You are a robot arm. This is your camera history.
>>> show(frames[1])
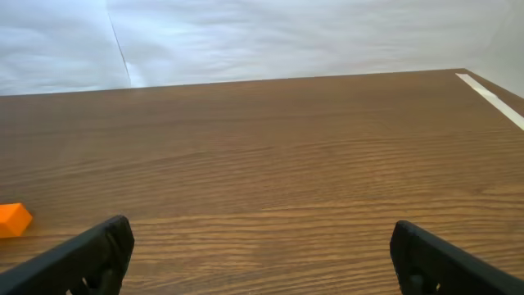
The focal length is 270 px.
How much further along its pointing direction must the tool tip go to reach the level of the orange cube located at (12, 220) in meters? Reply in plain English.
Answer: Only counting the approach direction, the orange cube located at (12, 220) is forward of the fingertip plane by 0.141 m.
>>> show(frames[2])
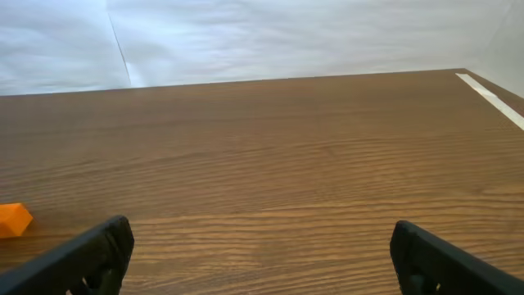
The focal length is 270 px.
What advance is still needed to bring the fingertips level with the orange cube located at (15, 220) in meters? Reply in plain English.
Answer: In the pointing direction, the distance still to close between the jaws and the orange cube located at (15, 220) is 0.143 m.
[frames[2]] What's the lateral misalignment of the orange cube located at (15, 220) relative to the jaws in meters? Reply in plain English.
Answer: Measured sideways from the fingers, the position of the orange cube located at (15, 220) is 0.274 m to the left.
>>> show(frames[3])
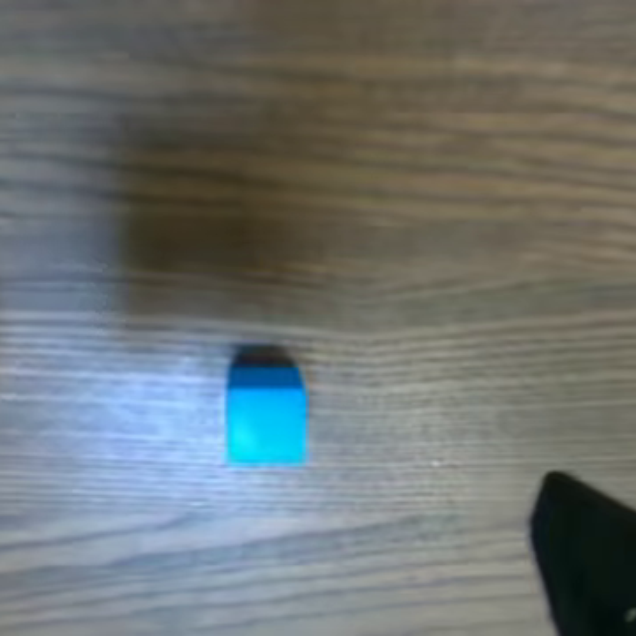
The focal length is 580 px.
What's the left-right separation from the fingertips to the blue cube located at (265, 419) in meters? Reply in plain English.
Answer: For the fingers to line up with the blue cube located at (265, 419), the hand should shift 0.007 m to the right.
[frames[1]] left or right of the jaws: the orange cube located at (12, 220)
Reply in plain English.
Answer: Compared with the jaws, the orange cube located at (12, 220) is off to the left.
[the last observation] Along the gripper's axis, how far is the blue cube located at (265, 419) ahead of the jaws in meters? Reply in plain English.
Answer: The gripper's remaining advance to be level with the blue cube located at (265, 419) is 0.076 m.
